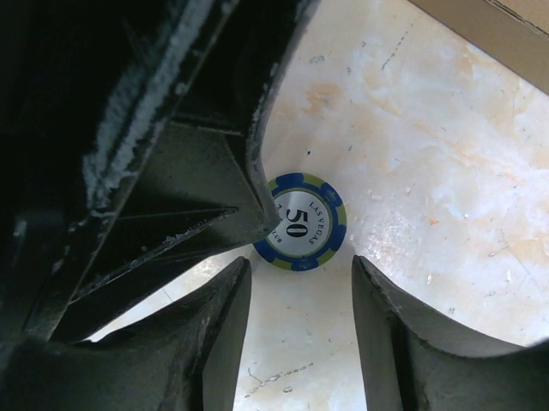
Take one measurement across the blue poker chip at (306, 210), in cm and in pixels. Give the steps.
Actual span ≈ 3.9 cm
Endpoints: (292, 270), (315, 177)
Apparent span = √((315 - 292)² + (270 - 177)²) = 96 px
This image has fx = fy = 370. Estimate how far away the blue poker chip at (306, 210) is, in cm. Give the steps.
Distance = focal length · actual span / apparent span = 370 · 3.9 / 96 = 15.0 cm
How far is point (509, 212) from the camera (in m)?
0.156
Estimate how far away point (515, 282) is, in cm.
15.9
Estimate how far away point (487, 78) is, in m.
0.150
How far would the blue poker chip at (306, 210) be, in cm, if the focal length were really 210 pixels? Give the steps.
Distance = focal length · actual span / apparent span = 210 · 3.9 / 96 = 8.5 cm
